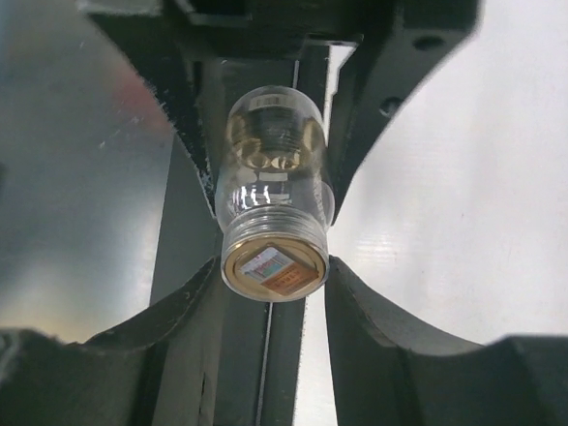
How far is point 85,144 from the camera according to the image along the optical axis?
448 millimetres

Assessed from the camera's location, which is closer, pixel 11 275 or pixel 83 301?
pixel 83 301

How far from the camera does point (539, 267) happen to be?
12.42 inches

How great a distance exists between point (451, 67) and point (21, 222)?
511 millimetres

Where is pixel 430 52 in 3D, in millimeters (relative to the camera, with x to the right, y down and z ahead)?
(40, -44, 105)

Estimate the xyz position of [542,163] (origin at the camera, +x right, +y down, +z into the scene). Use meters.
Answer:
(0.223, -0.043, 0.327)

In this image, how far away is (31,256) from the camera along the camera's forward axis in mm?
445

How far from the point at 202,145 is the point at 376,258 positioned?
0.243 metres

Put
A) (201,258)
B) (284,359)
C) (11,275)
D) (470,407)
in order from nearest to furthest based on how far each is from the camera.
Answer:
(470,407) < (284,359) < (201,258) < (11,275)

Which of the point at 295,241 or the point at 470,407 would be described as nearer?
the point at 470,407

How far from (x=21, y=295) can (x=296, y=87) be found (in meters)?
0.401

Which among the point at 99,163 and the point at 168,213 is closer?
the point at 168,213

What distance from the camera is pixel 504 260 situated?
32.3 cm

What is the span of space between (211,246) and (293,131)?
246mm

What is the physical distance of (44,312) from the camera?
429 millimetres

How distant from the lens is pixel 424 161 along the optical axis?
1.153 ft

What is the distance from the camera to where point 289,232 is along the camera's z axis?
5.01 inches

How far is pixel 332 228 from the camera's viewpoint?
14.30 inches

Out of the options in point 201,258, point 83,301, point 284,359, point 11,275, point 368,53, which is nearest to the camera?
point 368,53

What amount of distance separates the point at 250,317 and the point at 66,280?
423 millimetres

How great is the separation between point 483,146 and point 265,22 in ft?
0.920

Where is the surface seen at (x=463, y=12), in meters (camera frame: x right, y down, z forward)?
(0.043, -0.048, 0.092)

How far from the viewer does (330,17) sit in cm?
12.1
